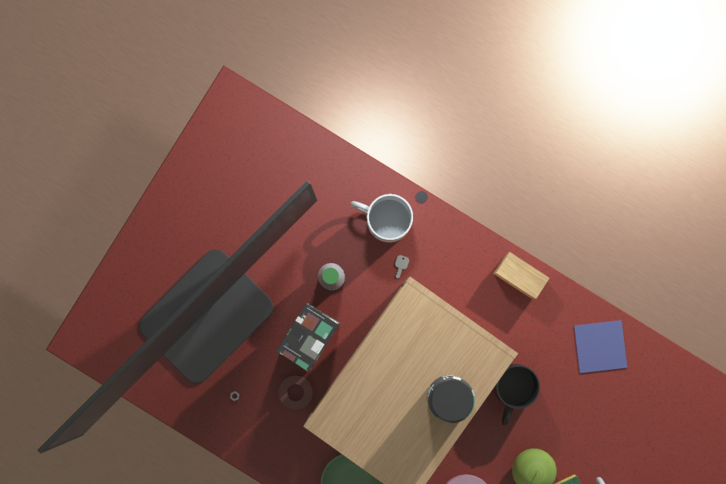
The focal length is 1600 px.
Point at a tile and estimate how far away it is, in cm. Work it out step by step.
Pixel: (600, 346)
Edge pixels: (577, 349), (624, 343)
Size in the image = sqrt((624 - 577)^2 + (349 - 343)^2) = 47 px
Actual size ≈ 8.9 cm
Depth = focal length * actual size / size in the image = 1600 * 8.9 / 47 = 303.0 cm
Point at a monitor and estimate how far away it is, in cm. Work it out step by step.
Pixel: (208, 330)
Edge pixels: (158, 301), (220, 364)
Size in the image = sqrt((220 - 158)^2 + (364 - 301)^2) = 88 px
Actual size ≈ 16.8 cm
Depth = focal length * actual size / size in the image = 1600 * 16.8 / 88 = 305.5 cm
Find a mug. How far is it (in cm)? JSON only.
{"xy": [516, 389], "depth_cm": 303.3}
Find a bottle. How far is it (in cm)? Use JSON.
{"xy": [331, 276], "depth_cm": 293.4}
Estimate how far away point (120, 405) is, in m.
3.657
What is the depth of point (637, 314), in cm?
366.7
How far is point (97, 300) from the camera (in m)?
3.045
